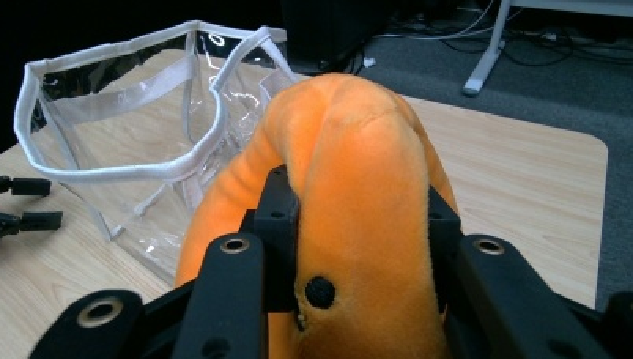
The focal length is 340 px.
- Tell me how far into the scene the spot at pixel (501, 208) sits, measured from the camera.
- approx. 36.2 cm
- Distance between the spot at pixel (613, 203) and the spot at pixel (542, 126) please
- approx. 88.7 cm
- is the spot at pixel (373, 134) further away than 3 cm from cam
- yes
- Quick one: depth of the spot at pixel (255, 77)?
- approx. 29.3 cm
- Which is farther away in this picture, the spot at pixel (613, 203) or the spot at pixel (588, 205)?
- the spot at pixel (613, 203)
